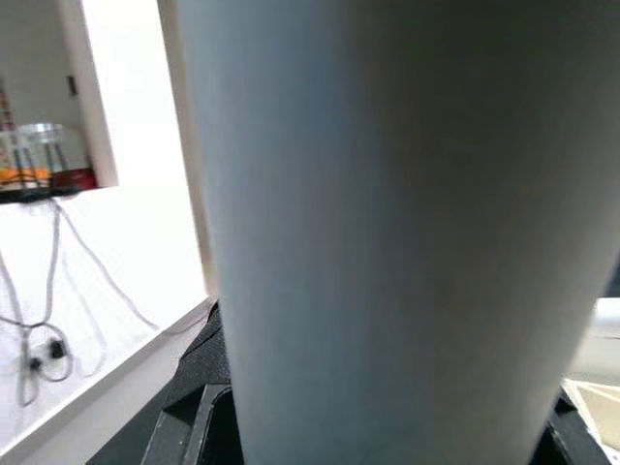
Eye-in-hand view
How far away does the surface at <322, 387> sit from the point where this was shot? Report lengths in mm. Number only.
55
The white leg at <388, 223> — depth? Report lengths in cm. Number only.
4.5
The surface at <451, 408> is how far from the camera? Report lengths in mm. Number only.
54
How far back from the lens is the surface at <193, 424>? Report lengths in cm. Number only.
6.5
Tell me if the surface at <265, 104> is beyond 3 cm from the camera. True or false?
True.
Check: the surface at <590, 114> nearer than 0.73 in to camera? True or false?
False.
